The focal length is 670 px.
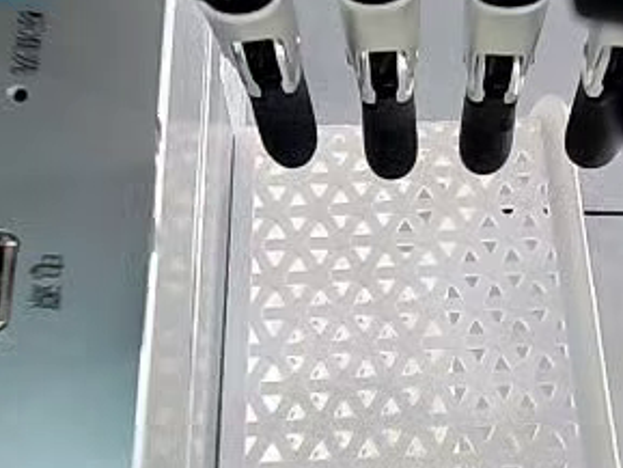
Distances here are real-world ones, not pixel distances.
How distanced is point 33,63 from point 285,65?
0.090 m

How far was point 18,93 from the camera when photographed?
203 mm

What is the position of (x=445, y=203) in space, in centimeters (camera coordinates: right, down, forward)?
(4.9, -1.1, 24.8)

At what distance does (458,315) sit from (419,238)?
3.2 cm

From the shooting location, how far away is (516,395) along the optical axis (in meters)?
0.219

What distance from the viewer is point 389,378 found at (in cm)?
22.5

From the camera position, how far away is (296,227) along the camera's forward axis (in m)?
0.246

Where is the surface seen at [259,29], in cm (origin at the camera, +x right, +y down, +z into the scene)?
(-0.9, -3.8, 13.4)

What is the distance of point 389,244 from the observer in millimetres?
243

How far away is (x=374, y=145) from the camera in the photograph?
16.7 centimetres

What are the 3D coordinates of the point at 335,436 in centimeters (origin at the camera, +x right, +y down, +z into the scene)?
(0.8, 6.6, 21.8)

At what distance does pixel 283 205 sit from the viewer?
0.249 meters

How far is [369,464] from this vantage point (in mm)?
214

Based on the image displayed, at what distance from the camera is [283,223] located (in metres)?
0.246
